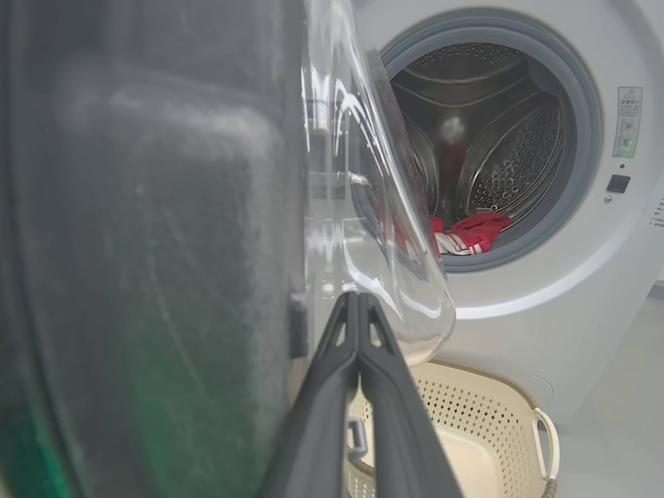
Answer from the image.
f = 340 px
which of the point at (551, 436) and the point at (460, 353) does the camera see from farther away
point at (460, 353)
How far from the camera would you say the point at (453, 32) is? I need it in centimetres. Number only.
38.4
How far back from the lens is the point at (662, 146)? I need it in centimetres. Number only.
35.8
What's the camera's distance to the point at (602, 149)? I need it in centimetres. Number only.
39.1
